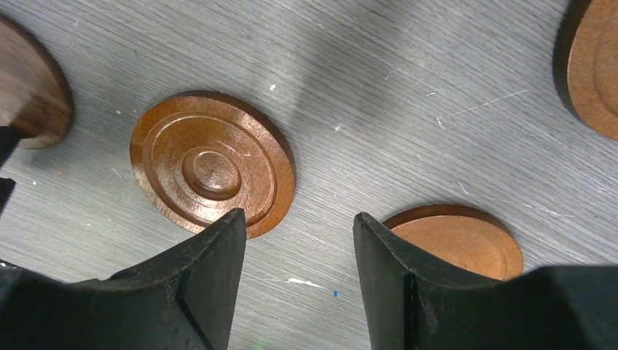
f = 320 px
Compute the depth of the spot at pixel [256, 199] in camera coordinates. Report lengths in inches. About 8.3in
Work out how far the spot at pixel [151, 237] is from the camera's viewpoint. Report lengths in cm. About 26.1cm
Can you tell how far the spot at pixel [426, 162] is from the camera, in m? About 0.190m
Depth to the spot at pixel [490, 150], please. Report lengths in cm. About 18.0cm
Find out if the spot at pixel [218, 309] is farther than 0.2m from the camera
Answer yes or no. No
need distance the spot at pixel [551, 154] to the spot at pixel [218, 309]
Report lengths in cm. About 19.2cm
